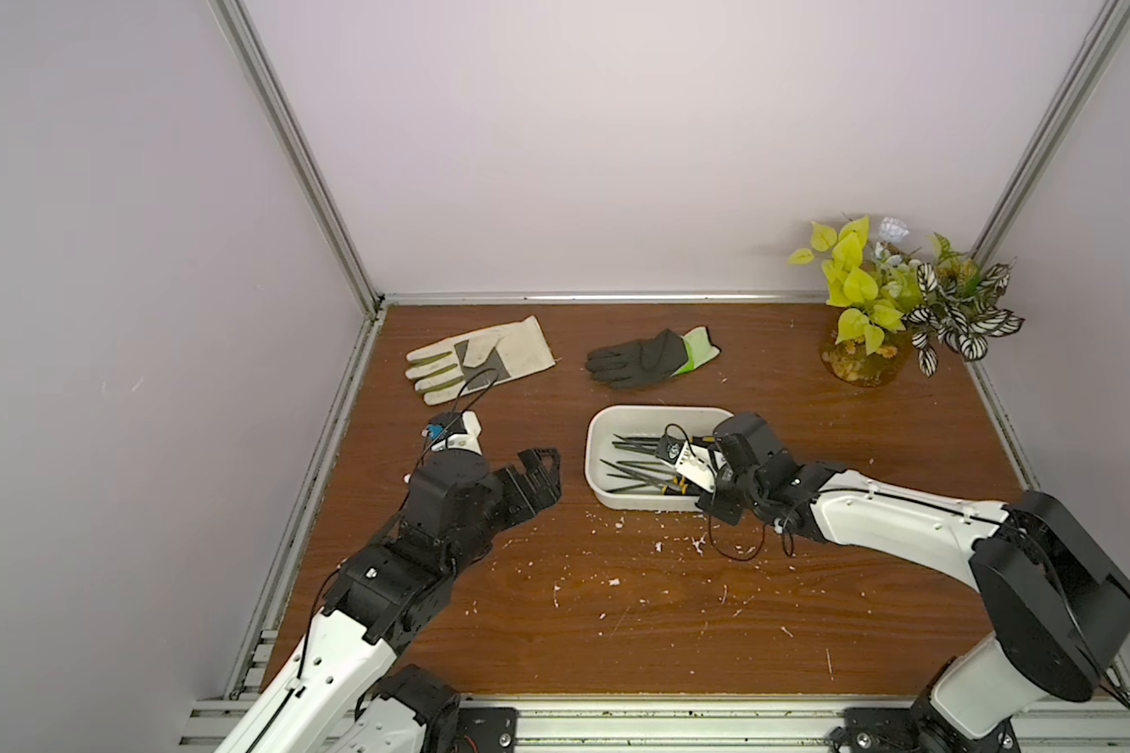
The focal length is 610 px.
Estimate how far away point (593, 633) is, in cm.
84.0
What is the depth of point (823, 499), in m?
0.623
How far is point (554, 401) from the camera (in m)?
1.103
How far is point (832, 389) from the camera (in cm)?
111.1
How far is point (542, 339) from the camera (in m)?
1.177
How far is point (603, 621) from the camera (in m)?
0.853
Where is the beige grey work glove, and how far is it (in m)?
(470, 361), 1.137 m
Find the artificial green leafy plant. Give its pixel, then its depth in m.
(870, 300), 0.946 m
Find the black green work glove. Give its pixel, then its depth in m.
(651, 359), 1.127 m
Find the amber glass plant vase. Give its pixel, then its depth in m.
(848, 360), 1.097 m
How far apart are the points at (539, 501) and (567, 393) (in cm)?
43.2
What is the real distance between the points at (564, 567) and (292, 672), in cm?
45.8
